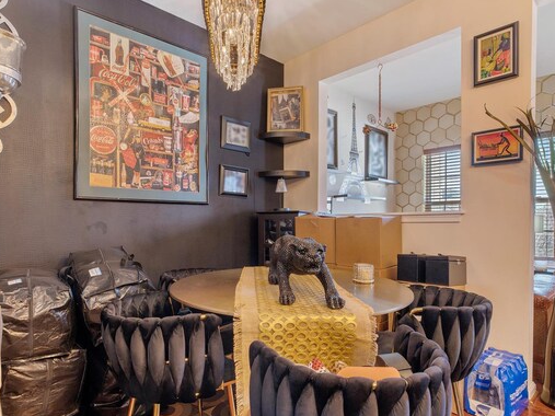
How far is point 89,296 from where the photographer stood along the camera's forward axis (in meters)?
1.71

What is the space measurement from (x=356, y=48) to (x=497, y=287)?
7.46 feet

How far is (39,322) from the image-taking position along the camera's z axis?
1.50 m

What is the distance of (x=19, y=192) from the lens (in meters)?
1.96

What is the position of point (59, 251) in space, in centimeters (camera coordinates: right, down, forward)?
(-147, 29, 210)

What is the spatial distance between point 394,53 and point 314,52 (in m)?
0.89

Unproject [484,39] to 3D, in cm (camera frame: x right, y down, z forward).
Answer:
(138, -112, 234)

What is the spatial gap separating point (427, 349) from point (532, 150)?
1.71m

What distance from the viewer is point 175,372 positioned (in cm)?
120

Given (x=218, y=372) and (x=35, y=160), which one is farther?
(x=35, y=160)

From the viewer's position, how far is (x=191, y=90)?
2.82 metres

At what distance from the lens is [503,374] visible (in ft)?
6.02

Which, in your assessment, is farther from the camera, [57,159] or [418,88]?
[418,88]

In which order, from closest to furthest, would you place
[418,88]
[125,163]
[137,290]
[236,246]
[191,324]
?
[191,324] → [137,290] → [125,163] → [236,246] → [418,88]

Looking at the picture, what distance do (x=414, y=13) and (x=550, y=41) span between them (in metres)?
1.68

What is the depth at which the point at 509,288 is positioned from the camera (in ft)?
7.12

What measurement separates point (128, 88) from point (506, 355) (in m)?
3.10

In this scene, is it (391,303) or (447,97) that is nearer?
(391,303)

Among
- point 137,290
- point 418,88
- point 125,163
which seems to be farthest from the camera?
point 418,88

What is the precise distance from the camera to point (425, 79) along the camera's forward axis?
13.7 ft

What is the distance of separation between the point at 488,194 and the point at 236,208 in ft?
6.67

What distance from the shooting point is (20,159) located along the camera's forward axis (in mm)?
1973

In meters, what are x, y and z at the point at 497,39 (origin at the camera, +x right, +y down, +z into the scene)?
(1.43, -1.09, 2.29)
